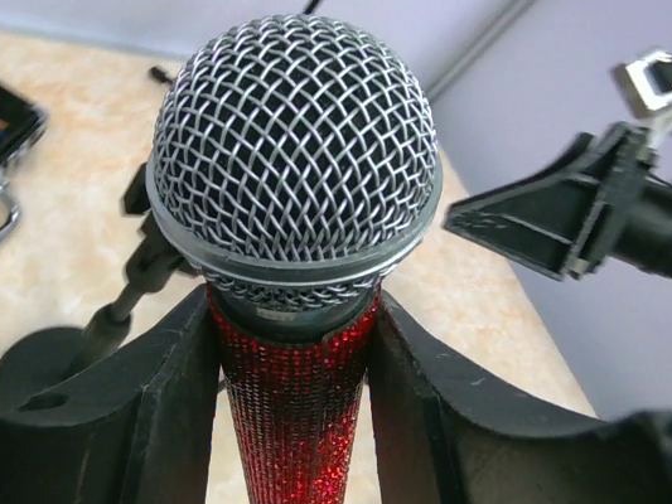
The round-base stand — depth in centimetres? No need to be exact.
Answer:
roughly 41 cm
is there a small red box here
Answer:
no
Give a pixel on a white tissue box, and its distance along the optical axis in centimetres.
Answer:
I can't find the white tissue box in this picture.
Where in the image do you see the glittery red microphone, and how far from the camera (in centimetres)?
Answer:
(296,170), 8 cm
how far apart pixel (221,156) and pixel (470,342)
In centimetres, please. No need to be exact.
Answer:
roughly 71 cm
